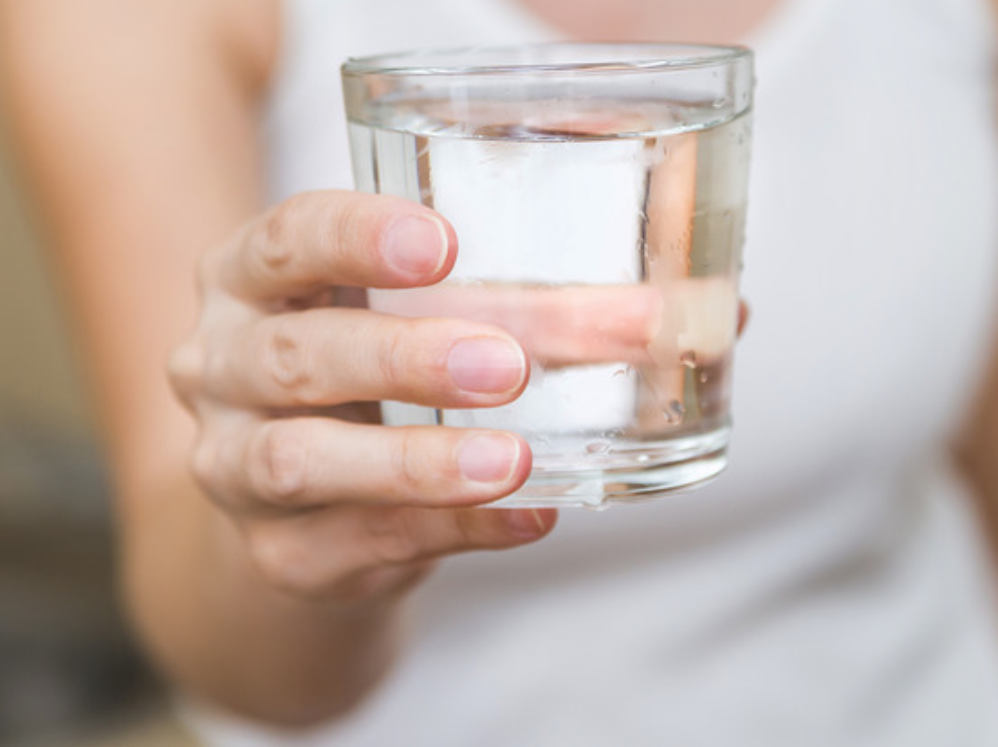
(1) distance camera pixel [150, 9]
Report lengths in mm. Digits only.
Solution: 769
(2) Work out how far pixel [150, 9] is from the glass rim @ [504, 65]. Report lengths in mm. Digits only.
Solution: 275
(3) Is pixel [484, 157] less than 300 mm from the camera?
Solution: no
(4) Estimate how far from the lens the clear glass of water @ [578, 242] is. Report lengths in mm. Digits only.
Solution: 526
(5) please estimate depth for the glass rim @ [504, 65]
Report lengths in mm. Digits only.
Solution: 515
(6) From the camera, how far is pixel [748, 542] in mm? Digits only.
Solution: 826
(7) Tell me the distance between the camera and pixel [96, 289]. Report lengths in mm. Digits only.
Solution: 745
(8) Distance between the clear glass of water @ [578, 242] and pixel [96, 289] please
Report lengths in mm. Digits only.
Solution: 254
